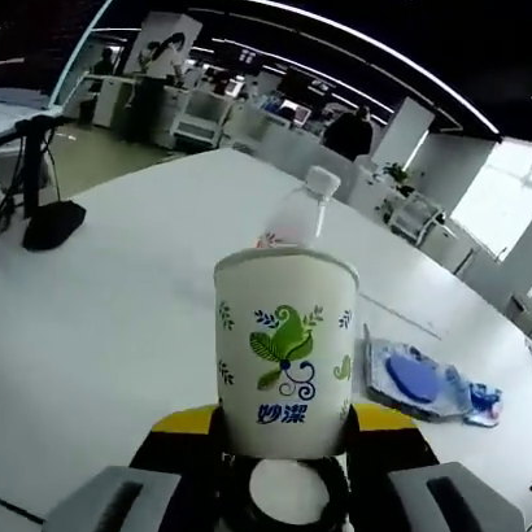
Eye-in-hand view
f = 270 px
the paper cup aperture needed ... 5.4cm
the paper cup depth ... 9.3cm
